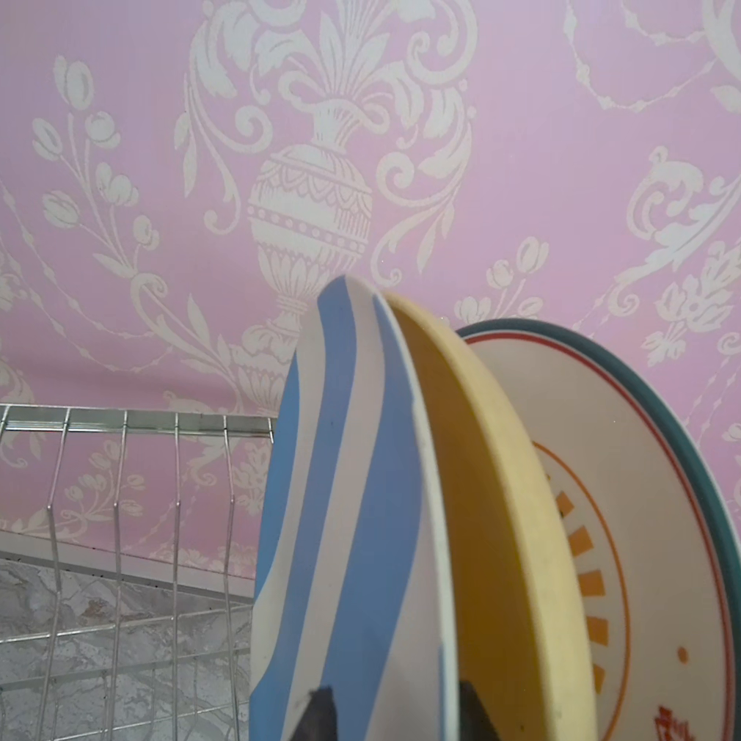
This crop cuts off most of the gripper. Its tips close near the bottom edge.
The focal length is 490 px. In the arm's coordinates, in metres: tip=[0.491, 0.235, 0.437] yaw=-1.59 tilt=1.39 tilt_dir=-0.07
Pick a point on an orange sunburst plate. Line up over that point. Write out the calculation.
Orange sunburst plate: pixel (666, 570)
Spot straight below the gripper: (389, 713)
Gap right in the picture ≈ 0.070 m
Gap up in the picture ≈ 0.038 m
Picture right, in the arm's axes = (cos(yaw), sin(yaw)) = (cos(-1.59), sin(-1.59)) = (-0.019, -1.000)
Picture up, in the arm's axes = (-sin(yaw), cos(yaw)) = (1.000, -0.019)
Move = gap right · picture right + gap up · picture up = 0.070 · (-0.019, -1.000) + 0.038 · (1.000, -0.019) = (0.037, -0.071) m
Goal = tip + move = (0.491, 0.235) + (0.037, -0.071) = (0.528, 0.164) m
Distance to move = √(0.037² + (-0.071)²) = 0.080 m
Already lined up (within 0.02 m)? 0.080 ≥ 0.02, so no
